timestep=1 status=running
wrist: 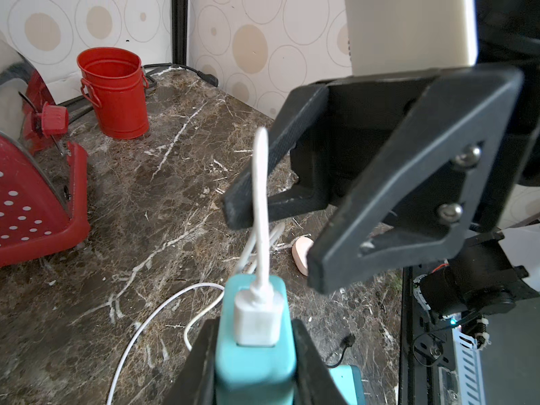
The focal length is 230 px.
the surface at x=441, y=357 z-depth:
0.365 metres
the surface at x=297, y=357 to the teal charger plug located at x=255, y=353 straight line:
0.014 metres
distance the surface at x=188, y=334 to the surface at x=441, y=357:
0.377 metres
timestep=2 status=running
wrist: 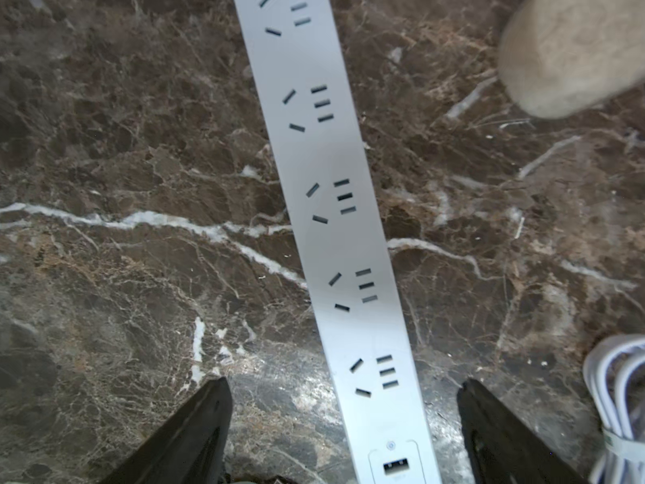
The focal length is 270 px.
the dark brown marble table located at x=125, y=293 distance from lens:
0.176 metres
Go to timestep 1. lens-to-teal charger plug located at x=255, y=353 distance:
0.070 metres
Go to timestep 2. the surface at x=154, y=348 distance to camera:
0.177 metres
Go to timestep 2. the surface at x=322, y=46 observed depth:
0.153 metres
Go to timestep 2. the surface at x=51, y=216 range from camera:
0.176 metres
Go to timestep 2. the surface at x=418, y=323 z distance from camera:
0.161 metres
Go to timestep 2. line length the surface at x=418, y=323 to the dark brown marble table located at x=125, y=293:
0.181 metres
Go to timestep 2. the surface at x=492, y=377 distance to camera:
0.160 metres
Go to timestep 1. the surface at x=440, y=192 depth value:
0.091 metres
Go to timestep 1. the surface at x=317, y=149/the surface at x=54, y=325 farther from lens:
the surface at x=54, y=325
